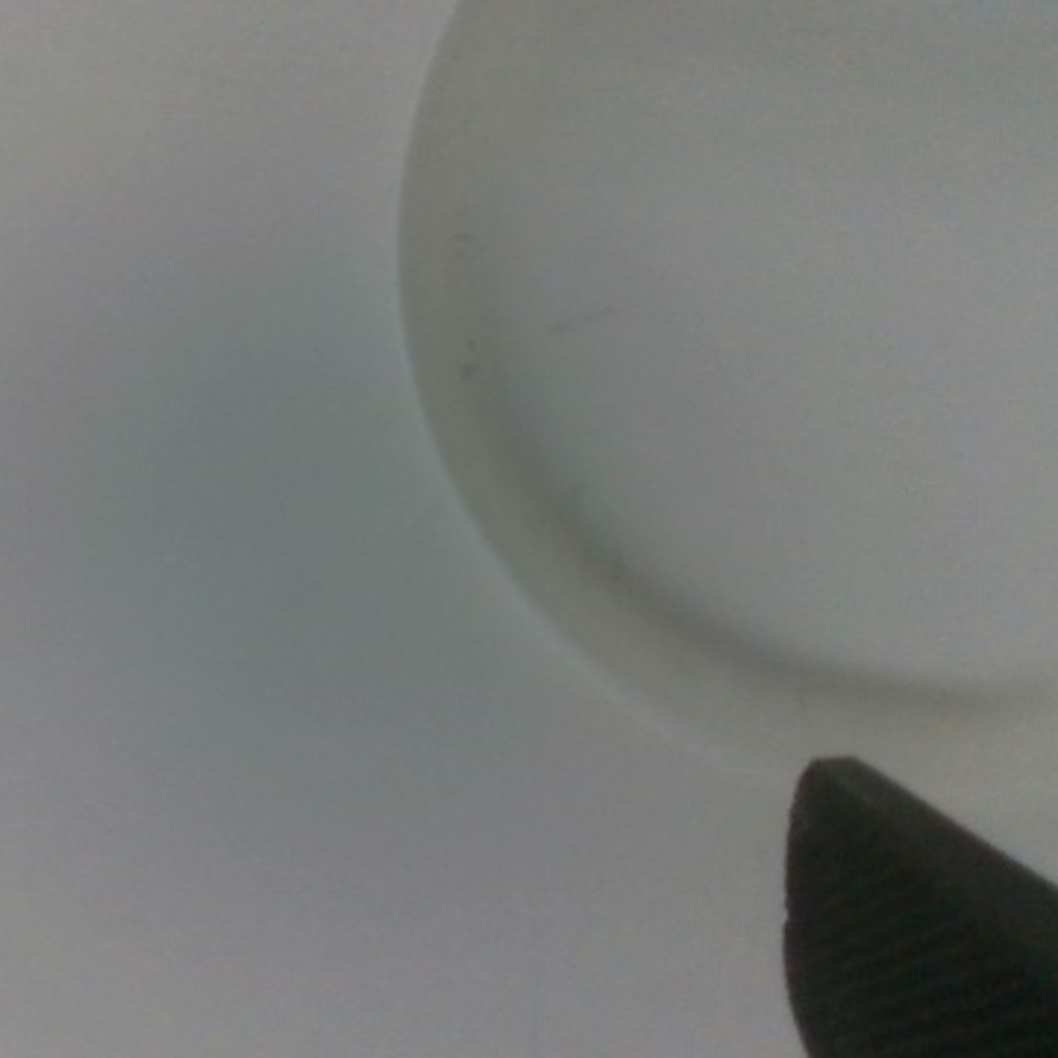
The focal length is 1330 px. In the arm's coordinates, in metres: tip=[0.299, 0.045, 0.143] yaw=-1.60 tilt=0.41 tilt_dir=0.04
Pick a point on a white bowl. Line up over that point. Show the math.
White bowl: pixel (841, 324)
Where the gripper would land: (394, 707)
Offset right in the picture ≈ 0.084 m
Offset up in the picture ≈ 0.065 m
Picture right, in the arm's axes = (cos(yaw), sin(yaw)) = (cos(-1.60), sin(-1.60)) = (-0.029, -1.000)
Picture up, in the arm's axes = (-sin(yaw), cos(yaw)) = (1.000, -0.029)
Move = offset right × picture right + offset up × picture up = 0.084 × (-0.029, -1.000) + 0.065 × (1.000, -0.029) = (0.063, -0.086) m
Target = tip + move = (0.299, 0.045) + (0.063, -0.086) = (0.362, -0.041) m
Distance to move = √(0.063² + (-0.086)²) = 0.107 m
Lined up before the move (within 0.02 m)? 0.107 ≥ 0.02, so no
